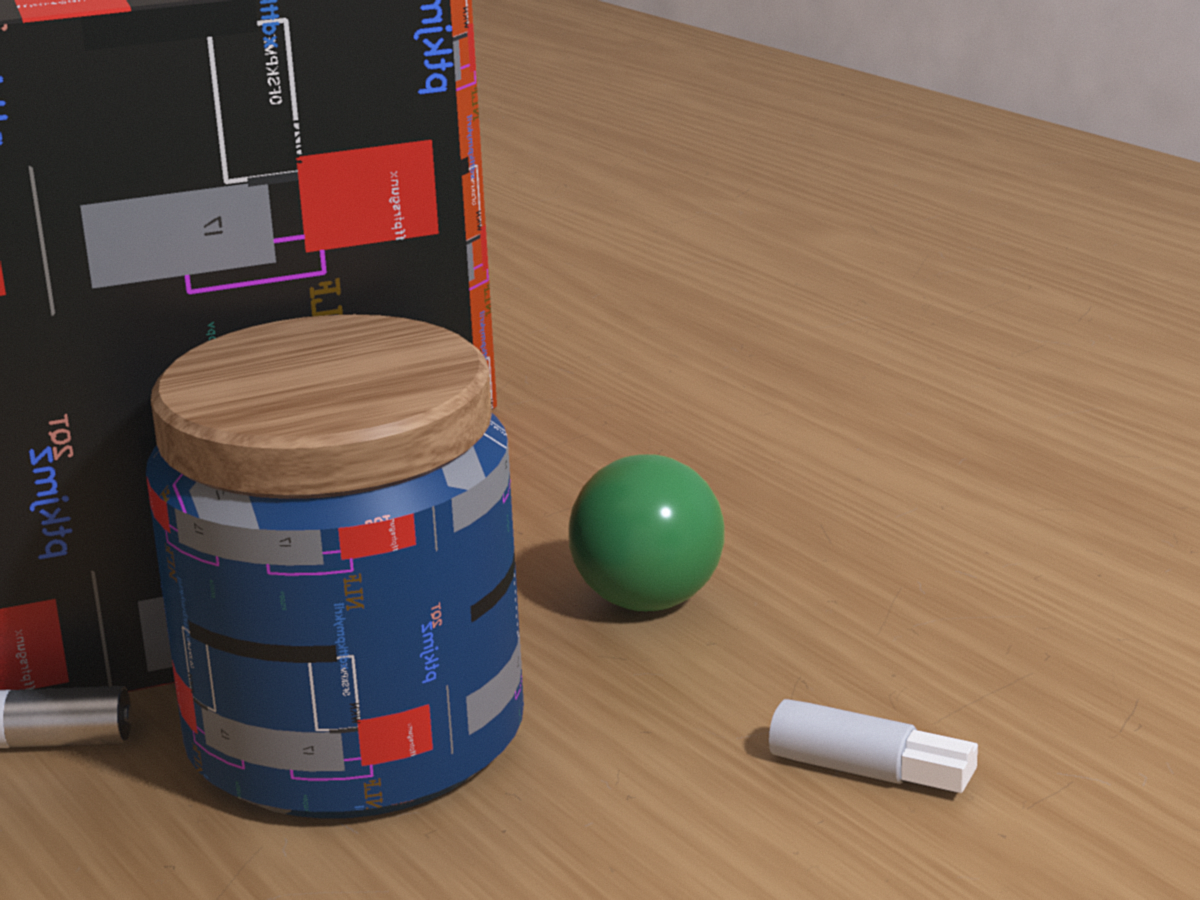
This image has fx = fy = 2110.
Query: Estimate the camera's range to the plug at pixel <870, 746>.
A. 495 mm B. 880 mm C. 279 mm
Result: A
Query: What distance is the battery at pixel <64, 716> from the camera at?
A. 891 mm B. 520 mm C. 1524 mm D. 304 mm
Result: B
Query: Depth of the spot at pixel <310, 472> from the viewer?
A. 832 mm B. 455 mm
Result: B
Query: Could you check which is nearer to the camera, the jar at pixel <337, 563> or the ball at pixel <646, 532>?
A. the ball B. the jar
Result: B
